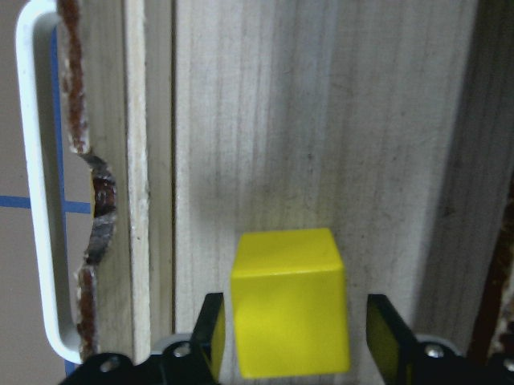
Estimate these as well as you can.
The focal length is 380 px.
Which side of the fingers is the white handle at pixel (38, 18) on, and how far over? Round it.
Left by 10 centimeters
